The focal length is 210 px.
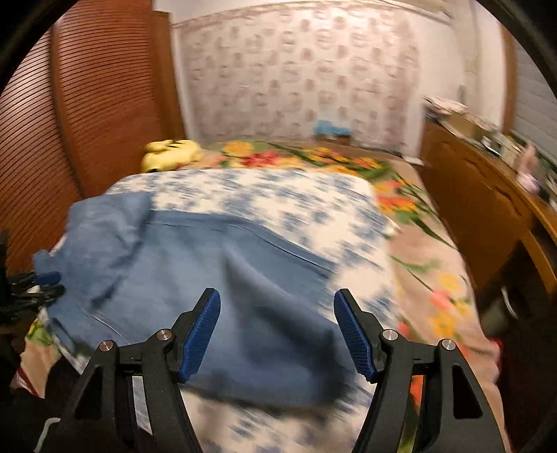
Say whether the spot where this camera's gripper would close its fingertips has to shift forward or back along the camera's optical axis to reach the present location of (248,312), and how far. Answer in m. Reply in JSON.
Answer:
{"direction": "forward", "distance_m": 0.069}

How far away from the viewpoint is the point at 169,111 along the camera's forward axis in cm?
113.8

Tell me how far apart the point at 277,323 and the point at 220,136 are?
7.497 ft

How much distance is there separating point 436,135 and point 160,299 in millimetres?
2004

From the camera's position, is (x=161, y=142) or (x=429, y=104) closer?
(x=161, y=142)

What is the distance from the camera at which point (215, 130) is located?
6.623ft

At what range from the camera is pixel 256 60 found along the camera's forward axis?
146.0 cm

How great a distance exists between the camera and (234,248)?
0.861ft

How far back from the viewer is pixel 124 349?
0.06m

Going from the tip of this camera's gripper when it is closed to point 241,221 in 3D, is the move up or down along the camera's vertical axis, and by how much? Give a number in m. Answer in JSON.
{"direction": "up", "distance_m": 0.060}

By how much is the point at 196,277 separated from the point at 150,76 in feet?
4.54

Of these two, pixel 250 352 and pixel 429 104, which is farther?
pixel 429 104

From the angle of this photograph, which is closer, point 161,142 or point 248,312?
point 248,312

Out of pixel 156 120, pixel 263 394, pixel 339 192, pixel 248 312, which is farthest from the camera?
pixel 156 120

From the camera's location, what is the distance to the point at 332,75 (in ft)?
4.73

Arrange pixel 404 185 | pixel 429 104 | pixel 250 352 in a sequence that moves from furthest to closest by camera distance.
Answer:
pixel 429 104
pixel 404 185
pixel 250 352

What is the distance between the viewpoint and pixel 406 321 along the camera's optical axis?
39.3 cm

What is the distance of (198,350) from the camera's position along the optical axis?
77 millimetres

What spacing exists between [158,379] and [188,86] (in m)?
2.48

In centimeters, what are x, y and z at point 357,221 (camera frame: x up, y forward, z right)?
(2.6, 30.4, 12.0)

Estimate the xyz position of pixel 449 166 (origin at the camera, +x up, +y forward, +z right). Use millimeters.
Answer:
(522, 1121, 1255)

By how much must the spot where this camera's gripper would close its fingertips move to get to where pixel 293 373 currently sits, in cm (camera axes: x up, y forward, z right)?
(-7.4, 2.3, 1.3)

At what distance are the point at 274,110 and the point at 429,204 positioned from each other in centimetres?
161.6

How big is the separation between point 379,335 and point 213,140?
2.42m

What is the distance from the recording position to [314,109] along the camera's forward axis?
5.569ft

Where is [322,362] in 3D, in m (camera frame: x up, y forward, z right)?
(-0.101, 0.152, 0.038)

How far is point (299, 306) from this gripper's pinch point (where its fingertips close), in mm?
60
